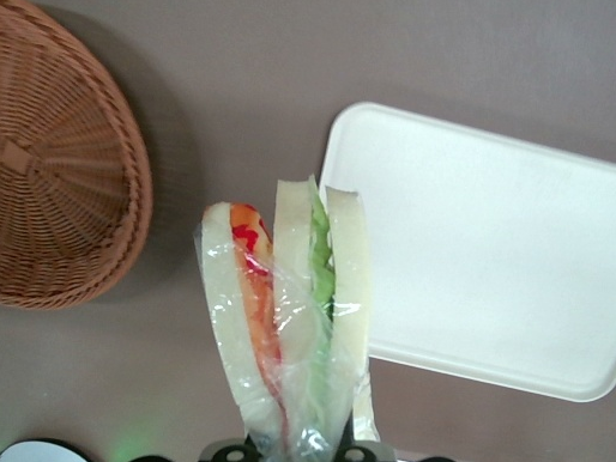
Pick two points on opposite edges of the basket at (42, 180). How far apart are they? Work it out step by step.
Real size ~ 26.8 cm
Edge pixels: (55, 20), (55, 308)
Apparent size = 308 - 20 = 288 px
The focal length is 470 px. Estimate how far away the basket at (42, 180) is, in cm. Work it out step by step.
Distance = focal length * real size / apparent size = 470 * 26.8 / 288 = 43.7 cm
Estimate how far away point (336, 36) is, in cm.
40.6
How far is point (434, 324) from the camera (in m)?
0.517
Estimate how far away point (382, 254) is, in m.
0.485
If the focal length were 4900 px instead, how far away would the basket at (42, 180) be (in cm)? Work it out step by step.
Distance = focal length * real size / apparent size = 4900 * 26.8 / 288 = 456.0 cm
